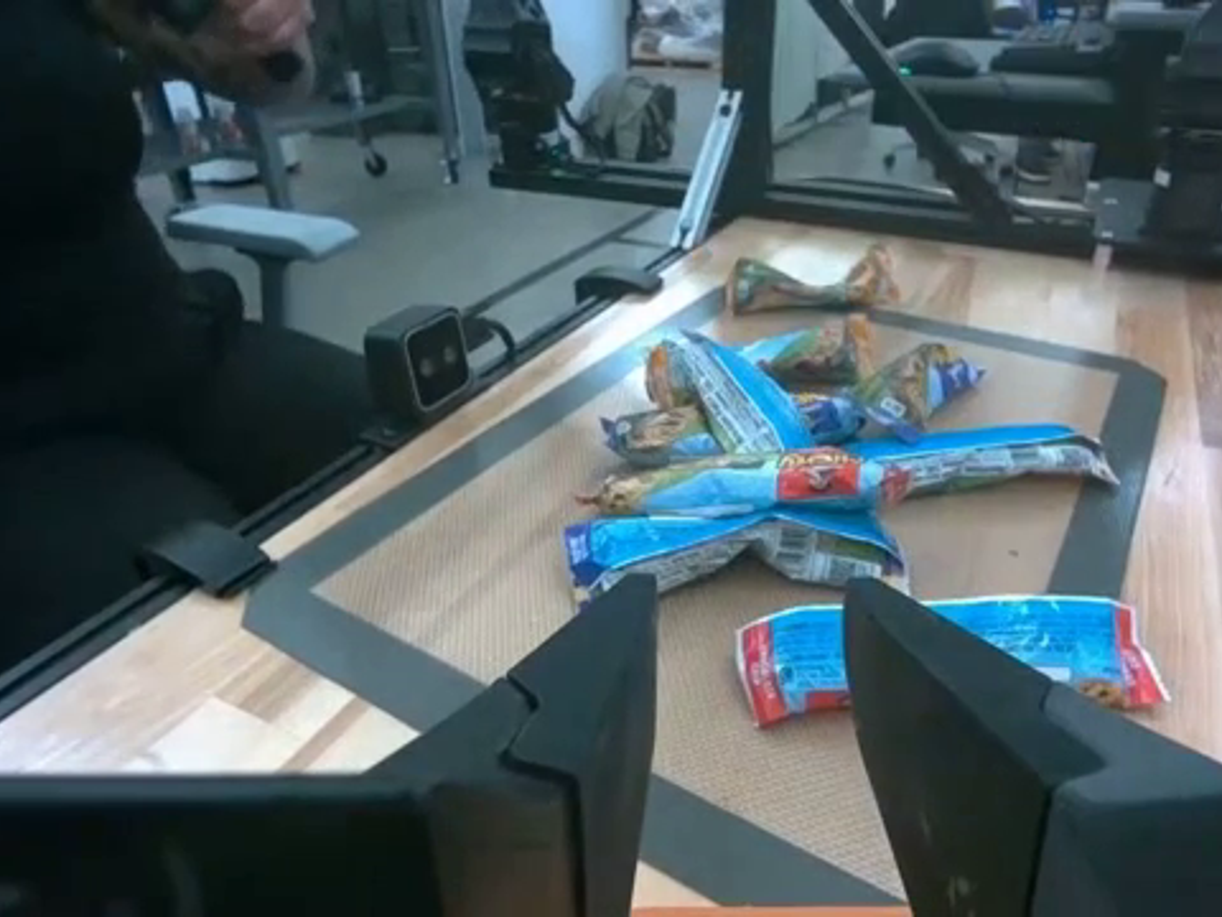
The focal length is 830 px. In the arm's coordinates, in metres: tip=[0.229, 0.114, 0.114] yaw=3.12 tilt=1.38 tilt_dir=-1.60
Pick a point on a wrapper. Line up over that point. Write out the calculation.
Wrapper: at (828, 548)
Spot straight below the gripper: below the picture
Gap right in the picture ≈ 0.049 m
Gap up in the picture ≈ 0.159 m
Picture right, in the arm's axes = (cos(yaw), sin(yaw)) = (cos(3.12), sin(3.12)) = (-1.000, 0.022)
Picture up, in the arm's axes = (-sin(yaw), cos(yaw)) = (-0.022, -1.000)
Move = gap right * picture right + gap up * picture up = 0.049 * (-1.000, 0.022) + 0.159 * (-0.022, -1.000) = (-0.052, -0.158) m
New position = tip + move = (0.229, 0.114) + (-0.052, -0.158) = (0.177, -0.044) m
Length of the move = sqrt((-0.052)^2 + (-0.158)^2) = 0.166 m
Lined up before moving (within 0.02 m)? 0.166 >= 0.02, so no
